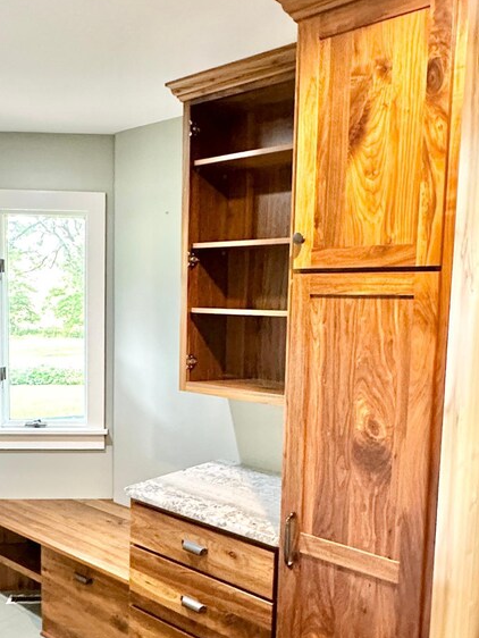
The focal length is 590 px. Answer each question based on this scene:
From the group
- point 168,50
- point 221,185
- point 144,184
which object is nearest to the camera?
point 168,50

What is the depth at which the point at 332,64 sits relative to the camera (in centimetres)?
161

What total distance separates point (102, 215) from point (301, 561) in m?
2.04

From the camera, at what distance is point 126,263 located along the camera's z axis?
2.97 meters

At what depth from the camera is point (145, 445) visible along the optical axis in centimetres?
289

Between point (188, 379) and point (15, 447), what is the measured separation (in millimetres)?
1300

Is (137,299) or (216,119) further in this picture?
(137,299)

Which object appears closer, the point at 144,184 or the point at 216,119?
the point at 216,119

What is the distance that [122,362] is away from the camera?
3.00 meters

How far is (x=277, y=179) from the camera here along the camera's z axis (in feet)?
7.83

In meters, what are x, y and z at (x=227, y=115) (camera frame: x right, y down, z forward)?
(-0.05, -0.81, 2.43)

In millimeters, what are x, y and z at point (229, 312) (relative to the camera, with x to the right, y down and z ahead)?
(-37, -20, 2149)

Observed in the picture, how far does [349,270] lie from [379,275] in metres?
0.09

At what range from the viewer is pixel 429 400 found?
1441mm

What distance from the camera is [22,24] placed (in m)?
1.84

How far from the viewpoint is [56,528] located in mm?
2653

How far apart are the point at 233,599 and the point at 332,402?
760mm

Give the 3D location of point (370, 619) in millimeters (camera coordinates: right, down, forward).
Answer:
(347, 797, 1536)

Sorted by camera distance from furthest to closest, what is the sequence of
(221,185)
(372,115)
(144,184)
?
(144,184) > (221,185) > (372,115)

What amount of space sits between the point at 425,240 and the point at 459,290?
15cm

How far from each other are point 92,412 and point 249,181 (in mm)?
1457

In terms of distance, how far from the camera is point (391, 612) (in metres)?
1.50

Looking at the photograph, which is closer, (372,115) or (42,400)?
(372,115)
